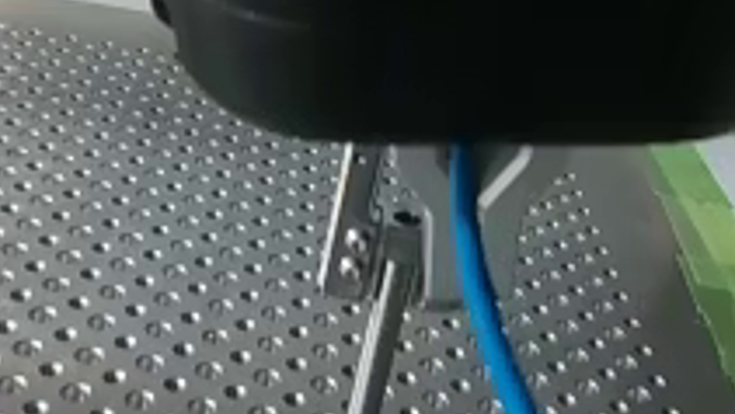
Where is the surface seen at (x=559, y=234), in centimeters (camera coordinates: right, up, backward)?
(9.2, -1.3, -50.3)

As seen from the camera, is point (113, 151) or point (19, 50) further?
point (19, 50)

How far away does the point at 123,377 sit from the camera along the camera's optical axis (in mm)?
355

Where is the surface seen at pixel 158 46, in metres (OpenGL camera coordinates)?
(-0.122, 0.093, -0.622)

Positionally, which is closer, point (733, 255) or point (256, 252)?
point (256, 252)

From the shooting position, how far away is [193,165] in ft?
1.631

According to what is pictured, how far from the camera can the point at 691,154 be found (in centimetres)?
62.8

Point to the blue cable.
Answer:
[520,412]

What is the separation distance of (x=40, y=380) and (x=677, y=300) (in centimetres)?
27.4

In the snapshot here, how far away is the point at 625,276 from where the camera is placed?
47.9cm

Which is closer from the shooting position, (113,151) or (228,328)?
(228,328)

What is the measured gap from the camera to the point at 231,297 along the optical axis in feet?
1.334

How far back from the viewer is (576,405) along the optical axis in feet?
1.260

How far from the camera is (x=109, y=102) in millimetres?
543

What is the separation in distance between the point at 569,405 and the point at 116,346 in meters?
0.163

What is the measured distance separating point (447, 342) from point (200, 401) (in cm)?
10.3

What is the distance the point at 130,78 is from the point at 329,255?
380mm

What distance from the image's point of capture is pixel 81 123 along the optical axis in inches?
20.39
